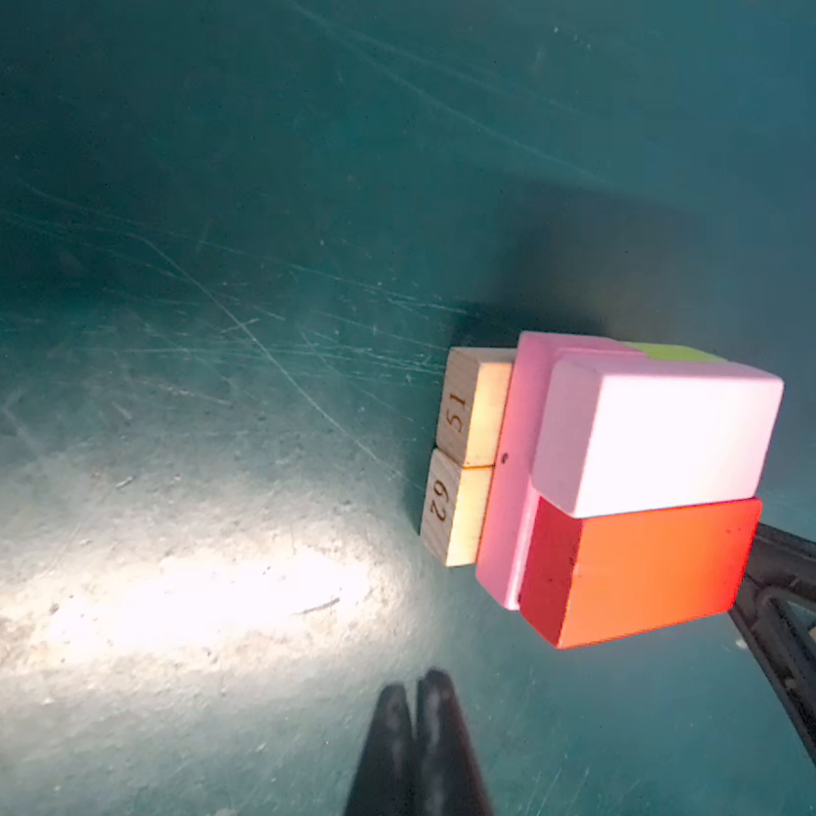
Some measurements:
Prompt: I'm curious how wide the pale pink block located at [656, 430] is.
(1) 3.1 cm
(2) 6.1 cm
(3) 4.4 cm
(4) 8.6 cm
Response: 1

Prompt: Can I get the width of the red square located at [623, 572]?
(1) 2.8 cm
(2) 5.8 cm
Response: 1

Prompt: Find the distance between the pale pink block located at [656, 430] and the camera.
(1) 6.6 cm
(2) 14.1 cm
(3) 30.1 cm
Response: 2

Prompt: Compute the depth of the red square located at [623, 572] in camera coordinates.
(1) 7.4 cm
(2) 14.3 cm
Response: 2

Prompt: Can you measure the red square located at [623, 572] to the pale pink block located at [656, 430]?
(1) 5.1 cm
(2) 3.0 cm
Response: 2

